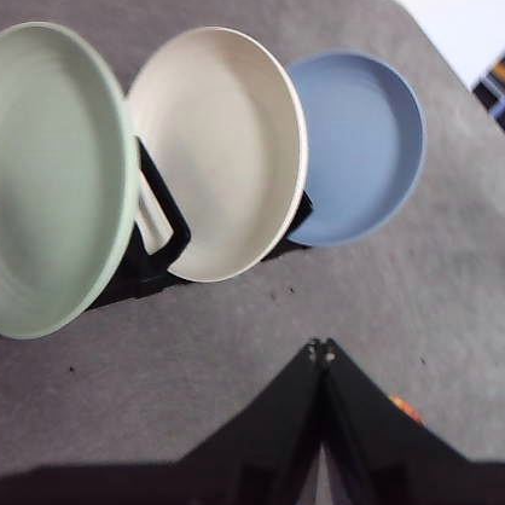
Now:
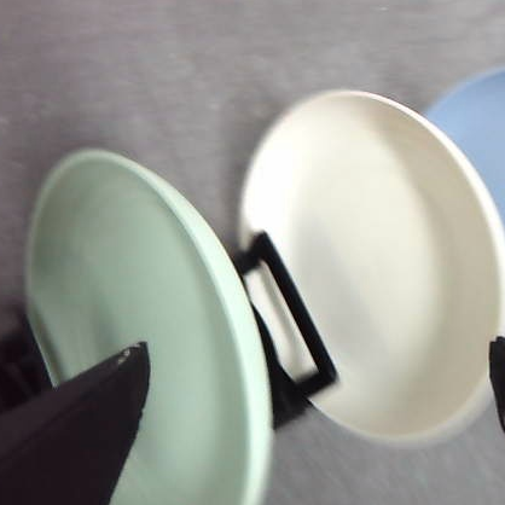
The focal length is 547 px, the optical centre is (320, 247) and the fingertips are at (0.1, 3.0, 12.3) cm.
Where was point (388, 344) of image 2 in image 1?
[229, 218]
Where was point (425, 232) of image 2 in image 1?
[258, 132]
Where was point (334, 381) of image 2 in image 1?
[188, 240]
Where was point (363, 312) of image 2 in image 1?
[211, 198]
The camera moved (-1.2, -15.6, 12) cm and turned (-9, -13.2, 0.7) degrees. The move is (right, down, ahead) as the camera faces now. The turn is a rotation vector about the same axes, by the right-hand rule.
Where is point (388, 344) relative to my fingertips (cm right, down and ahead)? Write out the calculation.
Same point in image 1: (229, 218)
Lens distortion: small
With the camera's turn undone = (229, 218) rotated by (9, 13.2, -0.7) degrees = (355, 131)
Parallax in y = 131 - 344 = -213 px
Pixels from centre = 131 - 247 = -116 px
Depth = (focal length * move down - pixels from centre * move ahead) / parallax = (547 * (-15.6) - (-116) * 12) / (-213) = (-8533.2 - (-1392)) / (-213) = -7141.2 / (-213) = 33.5 cm
Right of the camera = (x - centre x) * depth / focal length = (388 - 320) * 33.5 / 547 = 4.2 cm
Down from the camera = (y - centre y) * depth / focal length = (344 - 247) * 33.5 / 547 = 5.9 cm
From the fingertips = (right, down, depth) - fingertips = (4.2, 5.9, 33.5) - (0.1, 3.0, 12.3) = (4.1, 2.9, 21.2) cm
Between the fingers? no
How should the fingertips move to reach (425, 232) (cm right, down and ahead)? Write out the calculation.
Same point in image 1: (258, 132)
Lens distortion: small
With the camera's turn undone = (258, 132) rotated by (9, 13.2, -0.7) degrees = (383, 38)
Parallax in y = 38 - 232 = -194 px
Pixels from centre = 38 - 247 = -209 px
Depth = (focal length * move down - pixels from centre * move ahead) / parallax = (547 * (-15.6) - (-209) * 12) / (-194) = (-8533.2 - (-2508)) / (-194) = -6025.2 / (-194) = 31.1 cm
Right of the camera = (x - centre x) * depth / focal length = (425 - 320) * 31.1 / 547 = 6.0 cm
Down from the camera = (y - centre y) * depth / focal length = (232 - 247) * 31.1 / 547 = -0.9 cm
From the fingertips = (right, down, depth) - fingertips = (6.0, -0.9, 31.1) - (0.1, 3.0, 12.3) = (5.9, -3.9, 18.8) cm
Between the fingers? no
